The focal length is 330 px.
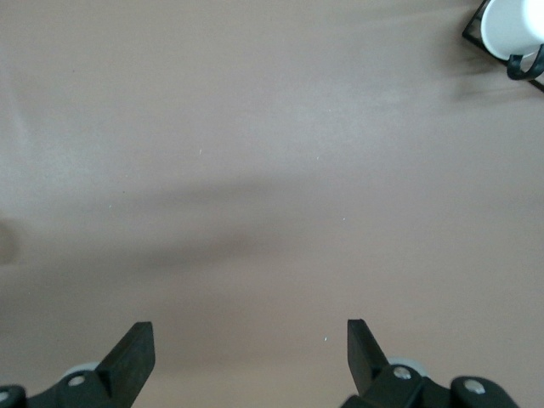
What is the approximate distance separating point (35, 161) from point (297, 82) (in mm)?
462

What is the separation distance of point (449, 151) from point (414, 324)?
1.001ft

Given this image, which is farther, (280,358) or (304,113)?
(280,358)

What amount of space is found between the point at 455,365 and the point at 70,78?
83.0 cm

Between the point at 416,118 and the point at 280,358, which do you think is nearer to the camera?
the point at 416,118

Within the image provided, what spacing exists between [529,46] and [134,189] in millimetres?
591

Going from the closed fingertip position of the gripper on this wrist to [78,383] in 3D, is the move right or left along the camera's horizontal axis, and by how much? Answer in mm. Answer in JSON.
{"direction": "left", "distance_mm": 50}

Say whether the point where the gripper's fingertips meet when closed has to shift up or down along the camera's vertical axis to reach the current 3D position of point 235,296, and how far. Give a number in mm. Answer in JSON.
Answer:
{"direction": "down", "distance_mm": 102}

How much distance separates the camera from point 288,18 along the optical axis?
19.80 inches

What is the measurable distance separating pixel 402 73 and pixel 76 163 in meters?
0.553

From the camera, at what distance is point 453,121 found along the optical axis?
0.520 m

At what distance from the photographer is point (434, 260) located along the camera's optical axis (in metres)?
0.560

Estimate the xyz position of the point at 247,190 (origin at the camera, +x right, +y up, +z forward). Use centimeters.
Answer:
(-4.4, 2.4, 55.1)

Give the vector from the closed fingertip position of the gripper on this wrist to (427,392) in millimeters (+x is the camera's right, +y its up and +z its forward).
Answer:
(57, 3, -64)

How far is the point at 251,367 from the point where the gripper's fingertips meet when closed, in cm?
50.6

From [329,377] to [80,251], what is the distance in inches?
19.95

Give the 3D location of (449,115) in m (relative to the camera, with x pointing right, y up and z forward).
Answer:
(0.278, 0.143, 0.518)

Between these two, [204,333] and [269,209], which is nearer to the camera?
[269,209]

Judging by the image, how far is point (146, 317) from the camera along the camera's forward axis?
598mm

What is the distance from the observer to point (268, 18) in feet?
1.654

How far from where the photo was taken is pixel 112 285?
0.589 meters

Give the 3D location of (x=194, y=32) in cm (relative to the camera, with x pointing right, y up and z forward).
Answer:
(-12.5, 27.0, 51.1)

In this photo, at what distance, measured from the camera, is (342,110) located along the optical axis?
52.4cm

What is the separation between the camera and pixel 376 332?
58.7 centimetres

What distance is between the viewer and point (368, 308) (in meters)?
0.579
